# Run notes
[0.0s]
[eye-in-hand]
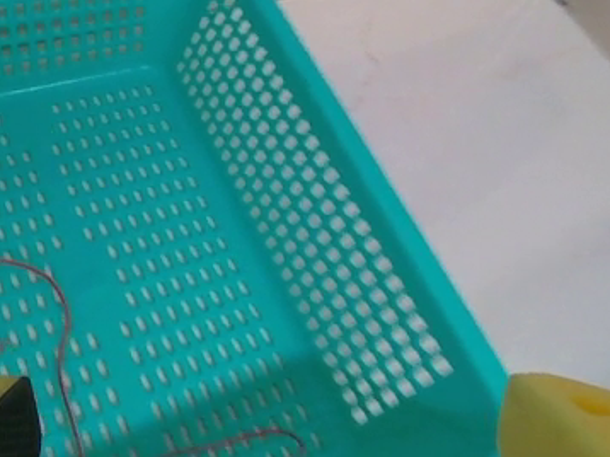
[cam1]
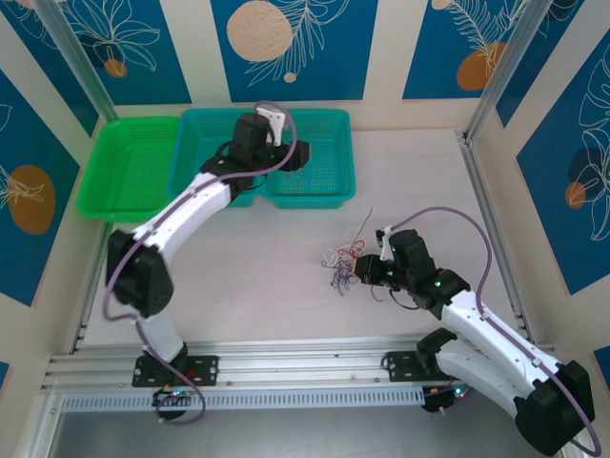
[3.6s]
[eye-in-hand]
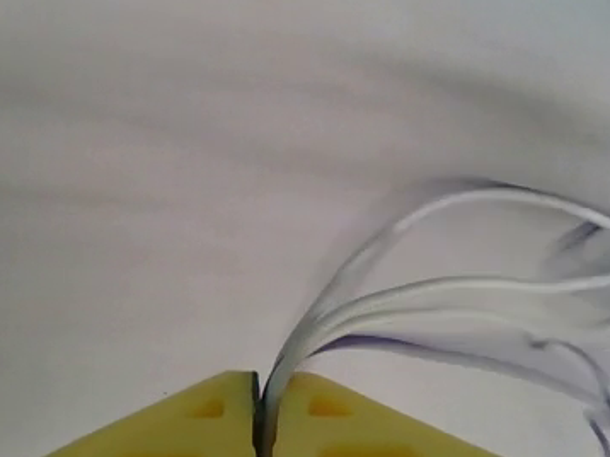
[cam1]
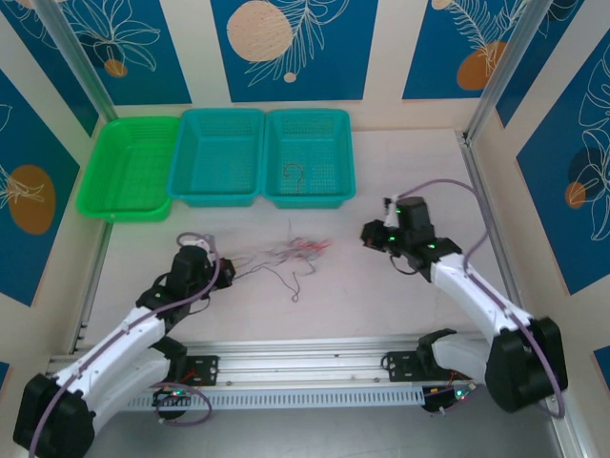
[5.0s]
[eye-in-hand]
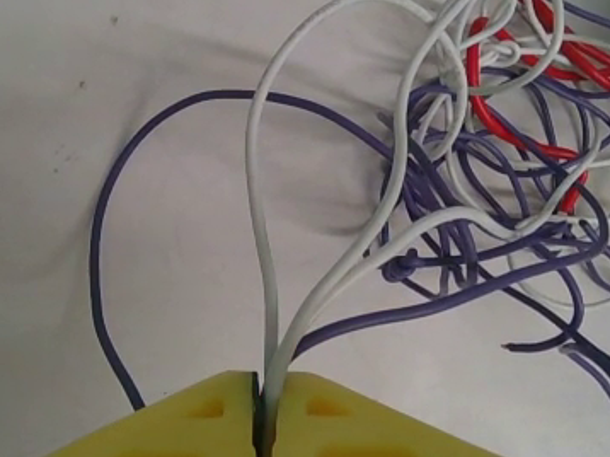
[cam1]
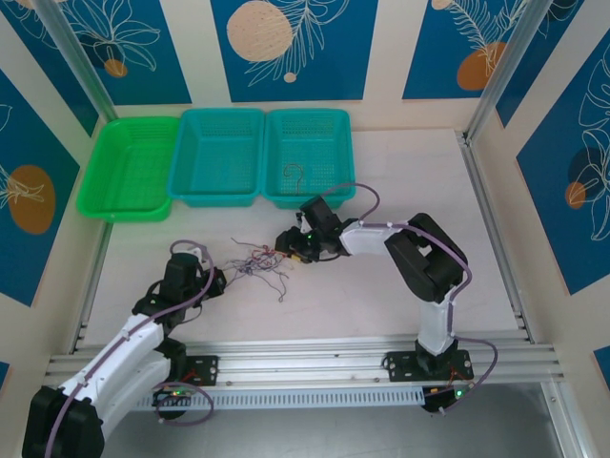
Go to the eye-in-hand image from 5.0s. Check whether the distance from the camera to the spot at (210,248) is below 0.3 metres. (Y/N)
Y.

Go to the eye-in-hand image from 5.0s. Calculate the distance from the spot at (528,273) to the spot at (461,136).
About 0.039 metres.

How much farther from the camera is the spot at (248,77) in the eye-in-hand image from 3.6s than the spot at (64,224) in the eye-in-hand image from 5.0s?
0.067 metres.

